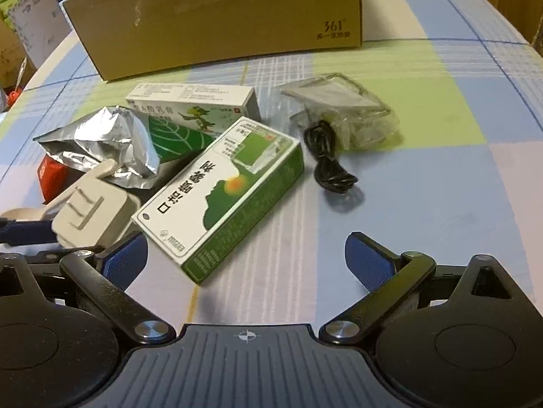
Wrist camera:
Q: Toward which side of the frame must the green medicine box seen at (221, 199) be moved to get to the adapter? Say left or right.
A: left
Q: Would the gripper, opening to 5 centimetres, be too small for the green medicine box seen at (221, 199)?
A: yep
